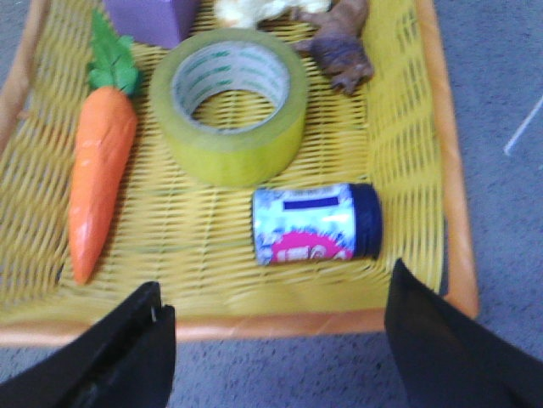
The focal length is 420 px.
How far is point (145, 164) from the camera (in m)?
0.325
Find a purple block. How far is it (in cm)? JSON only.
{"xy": [161, 23], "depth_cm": 34.0}
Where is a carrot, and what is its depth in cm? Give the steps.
Pixel: (108, 118)
Endpoints: (84, 282), (119, 37)
Apparent span = √((119 − 84)² + (282 − 37)²) = 247 px
True span ≈ 18.0 cm
Depth = focal length × true span ÷ apparent span = 420 × 18.0 ÷ 247 = 30.6 cm
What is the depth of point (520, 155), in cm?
32.3
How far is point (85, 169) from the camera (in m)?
0.291
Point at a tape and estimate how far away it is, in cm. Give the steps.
Pixel: (215, 61)
Endpoints: (222, 184), (232, 29)
Apparent span = √((232 − 222)² + (184 − 29)²) = 155 px
True span ≈ 11.9 cm
Depth = focal length × true span ÷ apparent span = 420 × 11.9 ÷ 155 = 32.2 cm
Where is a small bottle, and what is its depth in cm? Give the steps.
Pixel: (333, 221)
Endpoints: (253, 227), (382, 219)
Apparent span = √((382 − 253)² + (227 − 219)²) = 129 px
True span ≈ 7.7 cm
Depth = focal length × true span ÷ apparent span = 420 × 7.7 ÷ 129 = 25.1 cm
